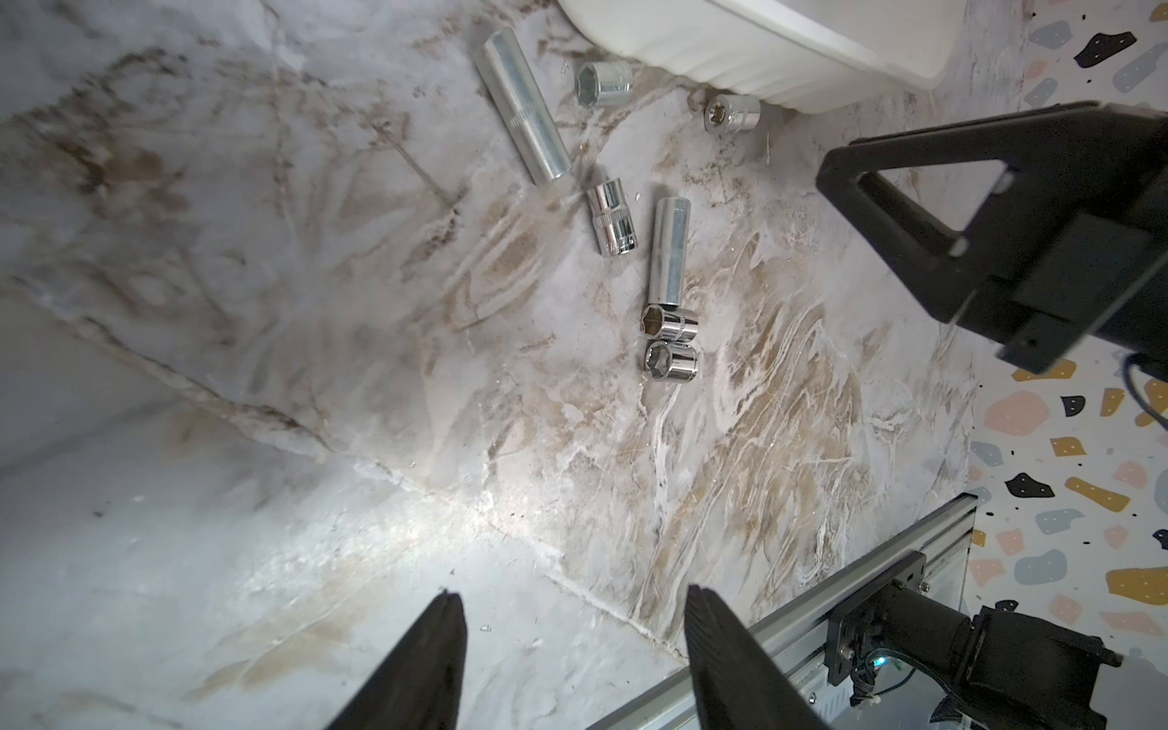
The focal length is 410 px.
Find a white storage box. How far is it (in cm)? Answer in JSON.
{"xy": [813, 56], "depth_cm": 16.1}
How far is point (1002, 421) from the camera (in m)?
0.55
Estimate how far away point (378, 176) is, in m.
0.14
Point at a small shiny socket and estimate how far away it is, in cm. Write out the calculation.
Location: (671, 361)
Endpoints: (645, 359), (696, 362)
Span in the image = √((696 - 645)² + (362 - 359)²) = 51 px
Physical span ≈ 2.6 cm
Distance from the camera = focal length · physical span / span in the image = 410 · 2.6 / 51 = 20.9 cm
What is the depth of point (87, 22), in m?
0.10
